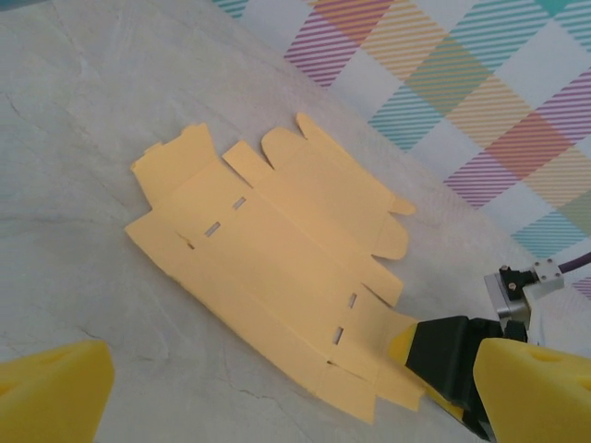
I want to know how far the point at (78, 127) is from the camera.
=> I'd say 0.299 m.
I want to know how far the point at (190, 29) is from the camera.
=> I'd say 0.471 m.
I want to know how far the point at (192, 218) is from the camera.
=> I'd say 0.309 m.
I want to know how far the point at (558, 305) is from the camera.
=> I'd say 0.602 m.
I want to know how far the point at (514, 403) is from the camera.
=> I'd say 0.078 m.
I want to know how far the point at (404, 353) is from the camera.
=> I'd say 0.284 m.
